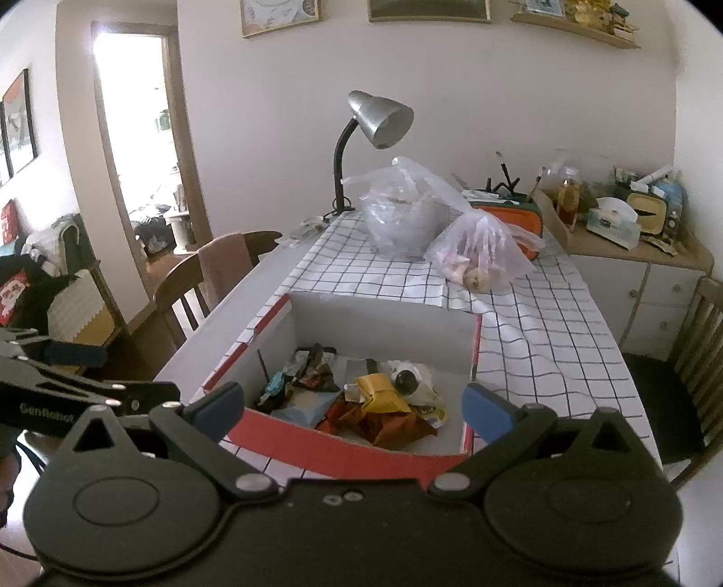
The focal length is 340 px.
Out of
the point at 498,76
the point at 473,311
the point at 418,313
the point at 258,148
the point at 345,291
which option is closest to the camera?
the point at 418,313

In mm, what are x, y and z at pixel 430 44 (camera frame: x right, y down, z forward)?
(226, -801, 776)

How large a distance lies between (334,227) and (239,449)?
0.69 meters

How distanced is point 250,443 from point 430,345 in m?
0.27

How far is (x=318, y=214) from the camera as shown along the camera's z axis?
1.17 m

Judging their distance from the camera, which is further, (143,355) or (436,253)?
(143,355)

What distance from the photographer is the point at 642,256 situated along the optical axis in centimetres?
68.2

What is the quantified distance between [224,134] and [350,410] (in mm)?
1130

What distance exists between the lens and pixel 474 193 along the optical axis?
0.72 metres

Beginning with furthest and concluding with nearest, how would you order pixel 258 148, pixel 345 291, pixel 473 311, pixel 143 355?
pixel 143 355 > pixel 258 148 > pixel 345 291 > pixel 473 311

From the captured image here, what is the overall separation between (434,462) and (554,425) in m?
0.21

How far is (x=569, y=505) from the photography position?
0.04 metres

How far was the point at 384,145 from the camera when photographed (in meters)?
0.79

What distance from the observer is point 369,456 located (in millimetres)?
276

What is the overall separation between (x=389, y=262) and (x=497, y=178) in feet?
1.69

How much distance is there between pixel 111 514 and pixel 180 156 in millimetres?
2966

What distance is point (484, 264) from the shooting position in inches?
24.10

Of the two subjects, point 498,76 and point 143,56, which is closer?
point 498,76

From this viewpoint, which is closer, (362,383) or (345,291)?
(362,383)

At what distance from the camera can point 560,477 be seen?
5.1 centimetres

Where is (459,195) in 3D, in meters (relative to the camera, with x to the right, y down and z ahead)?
(0.194, -0.210, 0.591)

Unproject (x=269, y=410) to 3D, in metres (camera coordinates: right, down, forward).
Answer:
(-0.105, 0.125, 0.385)

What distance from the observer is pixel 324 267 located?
780 millimetres
